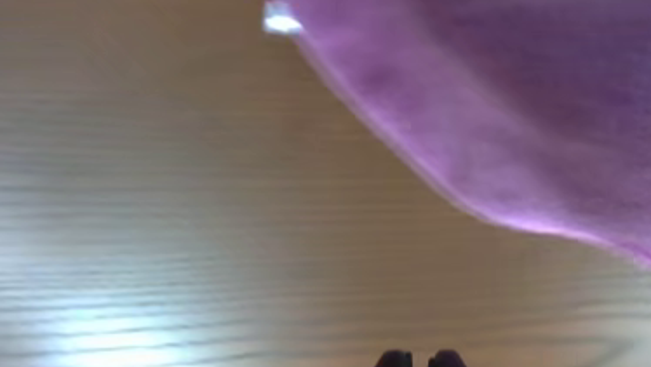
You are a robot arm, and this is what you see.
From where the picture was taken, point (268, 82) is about 21.7 cm away.
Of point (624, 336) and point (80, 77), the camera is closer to point (80, 77).
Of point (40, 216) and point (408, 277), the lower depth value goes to point (40, 216).
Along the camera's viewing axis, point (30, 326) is 22.0 cm out.
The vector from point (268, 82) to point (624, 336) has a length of 24.6 cm.
